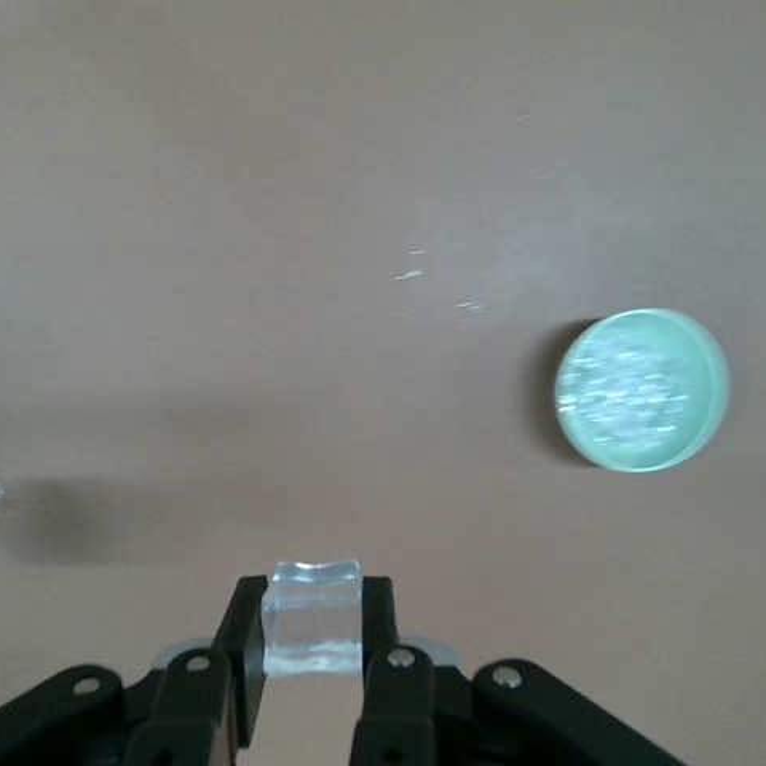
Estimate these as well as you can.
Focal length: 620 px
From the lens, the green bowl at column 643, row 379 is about 530 millimetres away.
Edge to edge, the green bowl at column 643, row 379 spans 137 millimetres.
